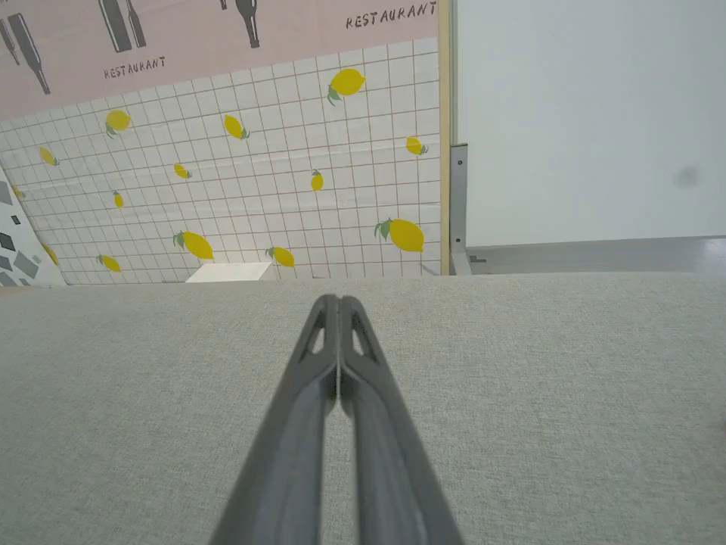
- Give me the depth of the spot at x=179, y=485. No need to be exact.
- 22 cm
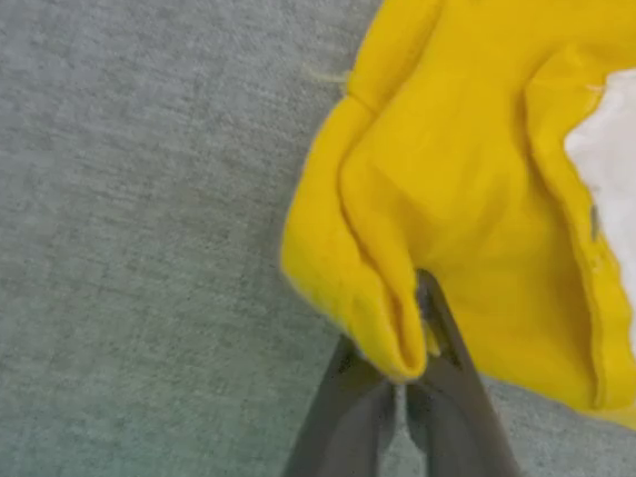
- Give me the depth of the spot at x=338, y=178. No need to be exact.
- 10 cm
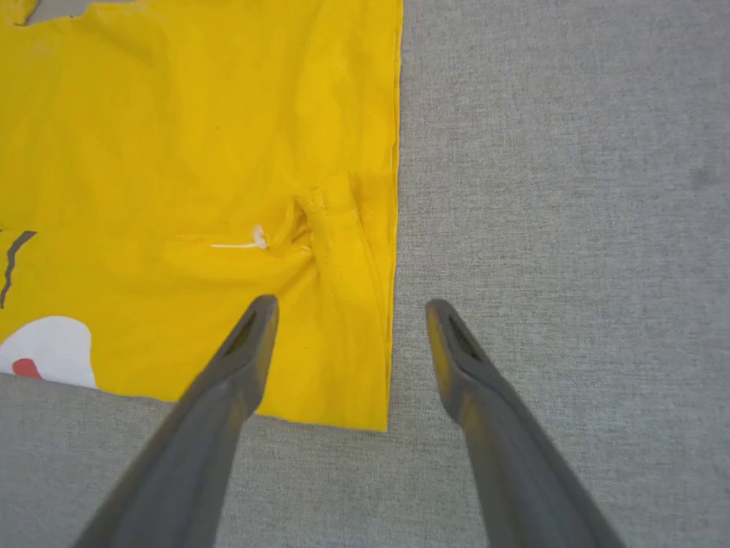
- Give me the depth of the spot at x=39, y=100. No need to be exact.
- 23 cm
